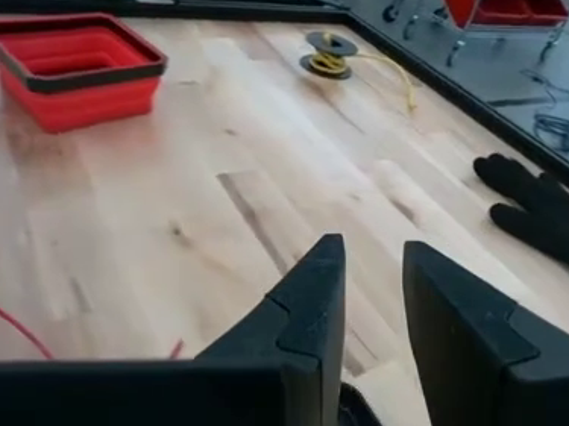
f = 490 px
Q1. How much further along its pointing direction must the tool tip go to reach the level of the black glove, in centimetres? Number only.
A1. 29.2

Q2. to reach the black glove do the jaws go right? Return a boolean.
A2. true

